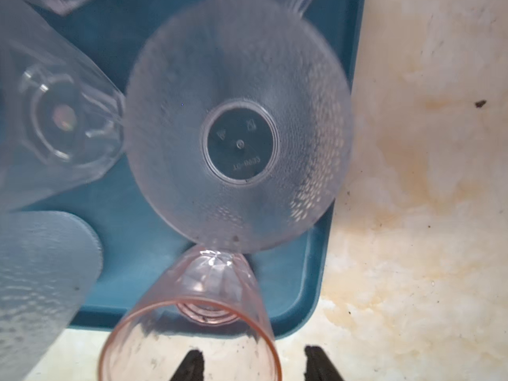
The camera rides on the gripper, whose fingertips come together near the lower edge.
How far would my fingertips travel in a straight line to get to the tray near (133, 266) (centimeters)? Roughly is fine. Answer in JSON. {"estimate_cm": 12}
